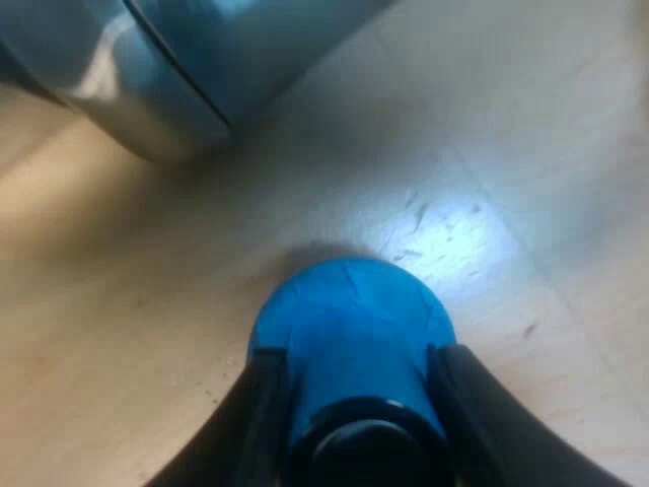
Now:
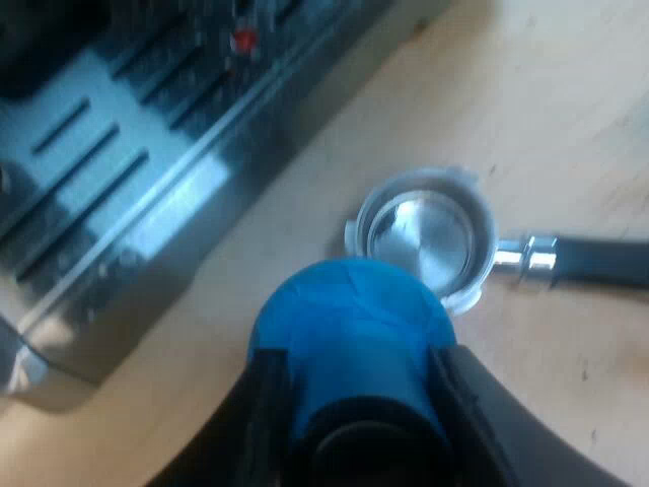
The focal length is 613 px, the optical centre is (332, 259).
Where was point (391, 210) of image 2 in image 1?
out of view
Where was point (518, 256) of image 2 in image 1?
out of view
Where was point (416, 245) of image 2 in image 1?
out of view
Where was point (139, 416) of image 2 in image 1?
[272, 207]
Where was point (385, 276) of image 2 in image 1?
moved
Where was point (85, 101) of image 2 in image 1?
out of view
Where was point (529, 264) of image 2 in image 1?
out of view
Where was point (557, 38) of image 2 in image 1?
out of view
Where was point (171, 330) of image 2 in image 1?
[346, 80]
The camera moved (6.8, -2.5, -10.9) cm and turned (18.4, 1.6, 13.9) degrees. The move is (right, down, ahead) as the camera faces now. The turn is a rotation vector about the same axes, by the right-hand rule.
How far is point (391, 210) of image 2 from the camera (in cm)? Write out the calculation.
Same point in image 1: out of view, so can't triangulate
Depth ≈ 27.4 cm
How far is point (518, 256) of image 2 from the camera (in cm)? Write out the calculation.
Same point in image 1: out of view, so can't triangulate
Depth ≈ 28.1 cm
